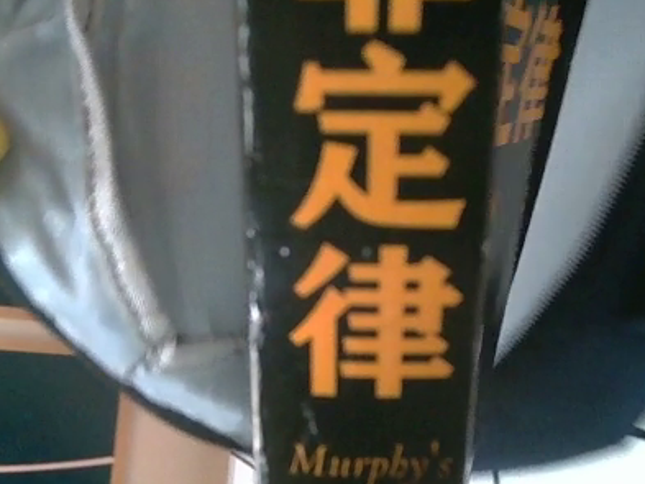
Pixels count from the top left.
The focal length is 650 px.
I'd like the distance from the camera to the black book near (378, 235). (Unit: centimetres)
4.0
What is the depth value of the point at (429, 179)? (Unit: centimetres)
3.9
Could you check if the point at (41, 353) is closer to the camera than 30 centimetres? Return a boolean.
false
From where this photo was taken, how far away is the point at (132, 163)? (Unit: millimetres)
192
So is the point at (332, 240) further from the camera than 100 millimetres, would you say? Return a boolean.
false
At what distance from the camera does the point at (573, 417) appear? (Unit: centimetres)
24.1
